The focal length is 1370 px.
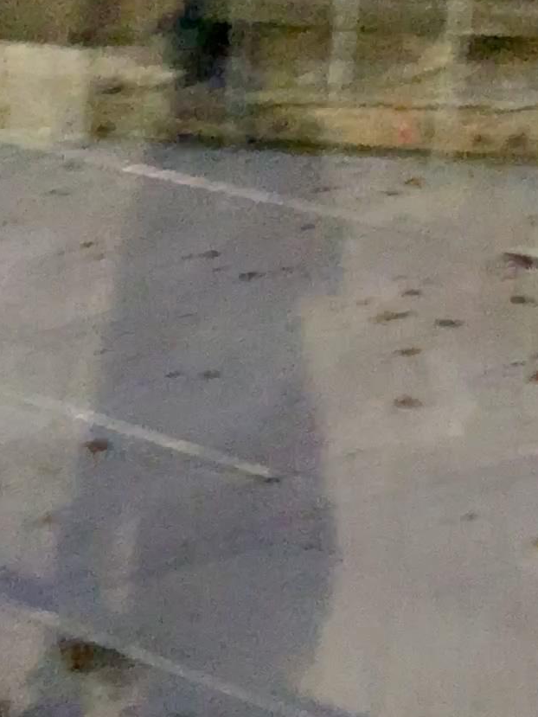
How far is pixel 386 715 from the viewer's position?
2.44 meters

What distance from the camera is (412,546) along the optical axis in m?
3.06

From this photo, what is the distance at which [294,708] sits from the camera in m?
2.45

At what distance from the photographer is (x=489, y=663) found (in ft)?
8.64
